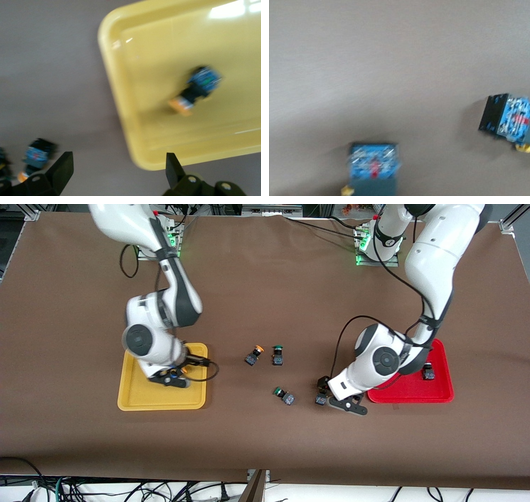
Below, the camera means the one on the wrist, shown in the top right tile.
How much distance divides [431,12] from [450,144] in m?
0.115

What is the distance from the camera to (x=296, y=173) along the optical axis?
20.8 cm

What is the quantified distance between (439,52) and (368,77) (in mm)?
66

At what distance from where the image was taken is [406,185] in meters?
0.232

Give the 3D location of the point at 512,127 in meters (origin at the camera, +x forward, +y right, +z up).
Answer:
(0.229, 0.089, -0.024)

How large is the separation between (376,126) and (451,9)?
12.1cm

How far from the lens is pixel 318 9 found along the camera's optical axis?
219 millimetres

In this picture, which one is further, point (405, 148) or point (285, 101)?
point (405, 148)

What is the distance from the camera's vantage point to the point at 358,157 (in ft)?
0.642

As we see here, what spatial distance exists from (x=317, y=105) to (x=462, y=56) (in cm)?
13.1

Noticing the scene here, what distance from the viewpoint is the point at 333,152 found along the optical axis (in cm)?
21.7

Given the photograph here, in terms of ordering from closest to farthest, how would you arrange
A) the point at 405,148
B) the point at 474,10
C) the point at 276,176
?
1. the point at 276,176
2. the point at 405,148
3. the point at 474,10

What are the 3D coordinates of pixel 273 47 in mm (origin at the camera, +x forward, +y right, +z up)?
(208, -99, 40)

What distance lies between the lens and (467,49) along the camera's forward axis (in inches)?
9.90

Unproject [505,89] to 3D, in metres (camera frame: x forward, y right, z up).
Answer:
(0.260, 0.094, 0.008)

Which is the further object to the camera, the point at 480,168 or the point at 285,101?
the point at 480,168

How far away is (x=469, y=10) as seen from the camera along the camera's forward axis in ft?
0.832

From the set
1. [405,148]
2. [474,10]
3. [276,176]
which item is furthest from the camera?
[474,10]

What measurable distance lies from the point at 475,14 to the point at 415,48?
0.064m

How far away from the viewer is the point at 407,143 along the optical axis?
23.4 cm

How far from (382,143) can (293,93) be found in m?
0.083

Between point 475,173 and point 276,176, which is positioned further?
point 475,173

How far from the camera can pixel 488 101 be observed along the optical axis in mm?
251
